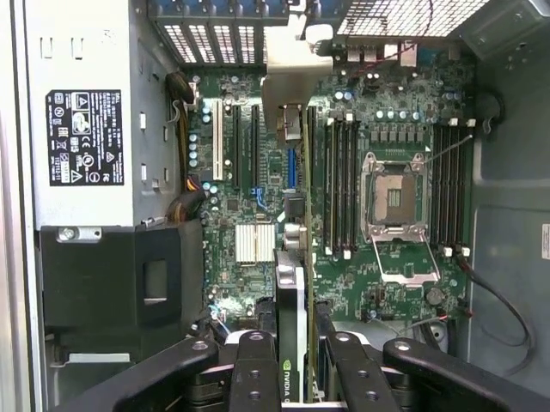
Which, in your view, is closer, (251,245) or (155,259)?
(155,259)

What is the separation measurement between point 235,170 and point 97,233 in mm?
168

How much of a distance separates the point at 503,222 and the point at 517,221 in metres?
0.020

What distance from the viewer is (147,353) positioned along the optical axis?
249 mm

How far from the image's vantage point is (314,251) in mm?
382

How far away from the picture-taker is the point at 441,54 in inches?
14.51

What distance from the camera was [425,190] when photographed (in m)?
0.383

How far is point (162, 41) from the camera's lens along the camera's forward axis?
298mm

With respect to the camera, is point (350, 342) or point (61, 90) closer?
point (350, 342)

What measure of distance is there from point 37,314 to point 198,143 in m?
0.215

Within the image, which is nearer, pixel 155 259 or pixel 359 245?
pixel 155 259

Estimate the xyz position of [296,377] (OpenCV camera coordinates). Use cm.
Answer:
(0.9, 6.6, 13.2)

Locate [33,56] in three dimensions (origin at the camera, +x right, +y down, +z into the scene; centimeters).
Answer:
(-15.8, -10.2, 22.0)

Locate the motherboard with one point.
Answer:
(377, 284)

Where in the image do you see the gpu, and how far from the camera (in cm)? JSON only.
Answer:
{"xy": [291, 317], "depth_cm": 13.3}

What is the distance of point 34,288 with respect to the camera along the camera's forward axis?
0.229 meters

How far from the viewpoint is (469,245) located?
0.388 metres

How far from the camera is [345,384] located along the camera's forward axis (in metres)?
0.080

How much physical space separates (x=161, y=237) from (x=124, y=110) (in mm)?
92
